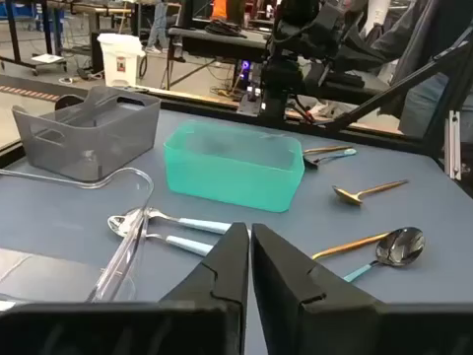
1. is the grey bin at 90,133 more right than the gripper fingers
No.
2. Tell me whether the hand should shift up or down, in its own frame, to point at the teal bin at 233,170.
down
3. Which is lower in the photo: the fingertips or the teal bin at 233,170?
The fingertips.
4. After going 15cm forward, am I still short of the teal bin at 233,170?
Yes.
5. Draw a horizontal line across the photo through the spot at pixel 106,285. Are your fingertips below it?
No.
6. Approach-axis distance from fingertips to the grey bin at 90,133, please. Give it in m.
0.299
